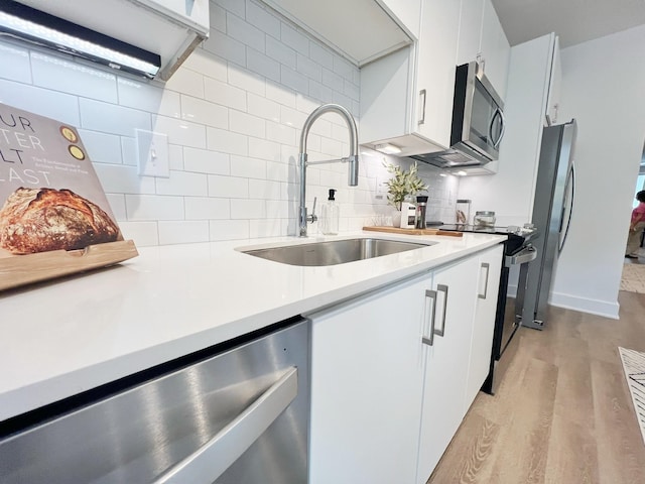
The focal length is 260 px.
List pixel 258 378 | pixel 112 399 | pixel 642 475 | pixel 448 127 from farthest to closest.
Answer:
pixel 448 127, pixel 642 475, pixel 258 378, pixel 112 399

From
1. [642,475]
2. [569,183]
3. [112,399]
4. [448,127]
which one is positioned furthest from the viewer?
[569,183]

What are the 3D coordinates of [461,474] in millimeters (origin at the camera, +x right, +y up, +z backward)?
(536, -898, -1016)

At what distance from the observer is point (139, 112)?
30.7 inches

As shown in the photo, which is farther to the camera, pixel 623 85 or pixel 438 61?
pixel 623 85

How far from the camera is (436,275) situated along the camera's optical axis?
2.58ft

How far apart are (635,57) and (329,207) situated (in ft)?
10.9

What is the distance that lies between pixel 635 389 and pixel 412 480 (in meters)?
1.66

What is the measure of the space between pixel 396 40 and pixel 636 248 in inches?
327

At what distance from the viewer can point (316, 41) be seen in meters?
1.22

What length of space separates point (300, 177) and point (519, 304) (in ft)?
7.42

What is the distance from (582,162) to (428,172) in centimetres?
185

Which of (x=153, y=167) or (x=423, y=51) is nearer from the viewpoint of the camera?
(x=153, y=167)

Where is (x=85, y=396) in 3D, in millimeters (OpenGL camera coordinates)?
(-219, -142, -242)

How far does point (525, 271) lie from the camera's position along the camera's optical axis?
207 centimetres

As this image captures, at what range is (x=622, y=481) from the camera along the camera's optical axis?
0.99 metres

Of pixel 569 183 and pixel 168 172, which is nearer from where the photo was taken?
pixel 168 172

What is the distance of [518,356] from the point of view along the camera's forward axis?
73.2 inches

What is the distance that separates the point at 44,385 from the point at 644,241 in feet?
36.0

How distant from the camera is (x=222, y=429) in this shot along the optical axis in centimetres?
32

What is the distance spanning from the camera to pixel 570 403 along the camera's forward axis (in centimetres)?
139

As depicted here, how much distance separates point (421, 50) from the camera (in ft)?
4.11

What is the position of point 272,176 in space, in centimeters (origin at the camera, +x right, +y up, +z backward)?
(-21, 28, -112)
